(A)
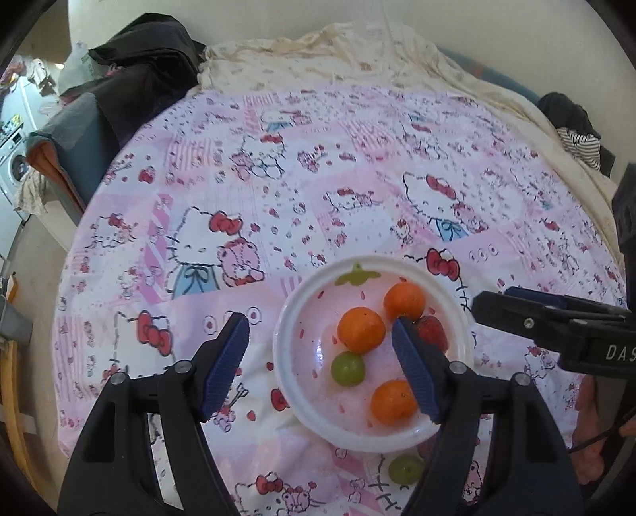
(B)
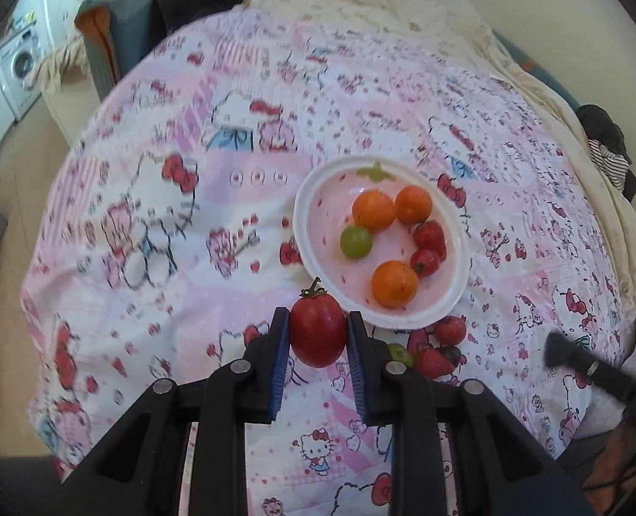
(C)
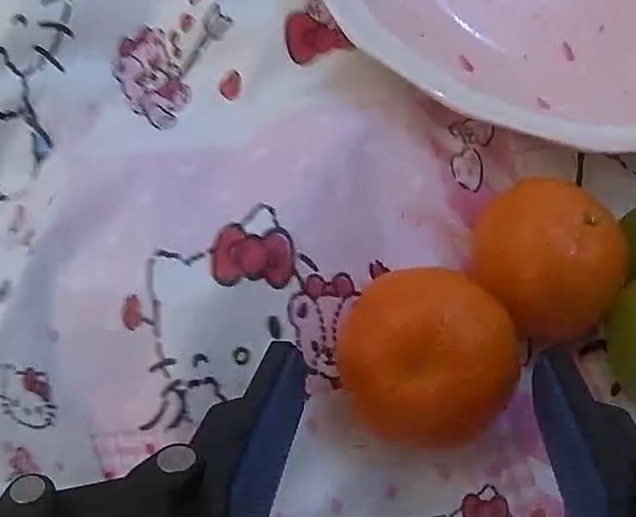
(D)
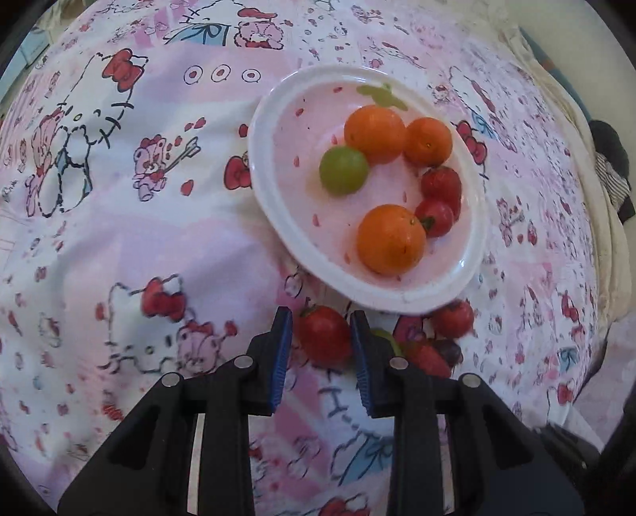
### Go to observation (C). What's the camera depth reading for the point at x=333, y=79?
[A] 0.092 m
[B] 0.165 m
[B] 0.165 m

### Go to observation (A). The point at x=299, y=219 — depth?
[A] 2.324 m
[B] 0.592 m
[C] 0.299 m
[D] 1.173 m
[C] 0.299 m

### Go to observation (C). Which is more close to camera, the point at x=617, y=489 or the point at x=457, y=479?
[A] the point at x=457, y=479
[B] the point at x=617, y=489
[B] the point at x=617, y=489

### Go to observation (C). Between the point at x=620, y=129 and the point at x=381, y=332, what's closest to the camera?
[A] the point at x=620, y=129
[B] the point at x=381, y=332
[B] the point at x=381, y=332

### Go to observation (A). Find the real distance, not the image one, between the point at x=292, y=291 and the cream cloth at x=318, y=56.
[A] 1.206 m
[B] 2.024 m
[A] 1.206 m

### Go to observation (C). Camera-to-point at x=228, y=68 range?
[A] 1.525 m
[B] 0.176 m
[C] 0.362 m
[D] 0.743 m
[B] 0.176 m

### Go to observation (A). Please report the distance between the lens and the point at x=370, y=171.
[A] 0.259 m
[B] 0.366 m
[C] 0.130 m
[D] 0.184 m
[B] 0.366 m

